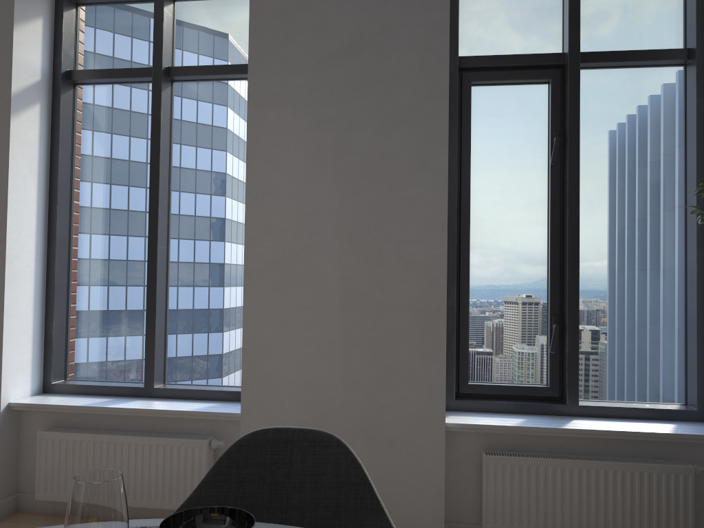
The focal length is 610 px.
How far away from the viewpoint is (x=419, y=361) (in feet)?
9.51

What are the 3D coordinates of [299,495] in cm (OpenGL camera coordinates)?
(-13, -56, -148)

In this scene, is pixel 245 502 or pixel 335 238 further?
pixel 335 238

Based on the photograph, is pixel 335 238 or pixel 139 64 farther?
pixel 139 64

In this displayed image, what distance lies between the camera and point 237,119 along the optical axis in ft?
11.6

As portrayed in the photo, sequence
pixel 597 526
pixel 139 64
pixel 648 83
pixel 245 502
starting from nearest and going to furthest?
1. pixel 245 502
2. pixel 597 526
3. pixel 648 83
4. pixel 139 64

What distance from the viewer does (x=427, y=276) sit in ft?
9.54

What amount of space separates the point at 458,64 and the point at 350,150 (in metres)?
0.82

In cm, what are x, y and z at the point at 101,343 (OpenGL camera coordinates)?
(-149, -47, -362)

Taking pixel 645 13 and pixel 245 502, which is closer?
pixel 245 502

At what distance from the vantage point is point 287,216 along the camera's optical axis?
3.01m

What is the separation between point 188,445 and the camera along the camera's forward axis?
3.08 meters

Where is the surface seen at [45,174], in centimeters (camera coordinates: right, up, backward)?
(-178, 52, -353)

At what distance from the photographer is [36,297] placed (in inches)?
137

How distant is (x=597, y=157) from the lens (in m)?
3.27

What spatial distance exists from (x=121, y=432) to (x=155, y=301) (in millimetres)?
725

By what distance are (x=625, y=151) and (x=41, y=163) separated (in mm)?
3250

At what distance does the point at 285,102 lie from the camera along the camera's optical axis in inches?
119

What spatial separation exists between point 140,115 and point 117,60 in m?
0.37

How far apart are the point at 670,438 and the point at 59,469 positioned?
3024 mm

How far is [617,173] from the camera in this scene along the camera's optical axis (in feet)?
10.7

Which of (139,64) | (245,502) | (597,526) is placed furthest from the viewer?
(139,64)

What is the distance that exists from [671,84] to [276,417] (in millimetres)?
2684
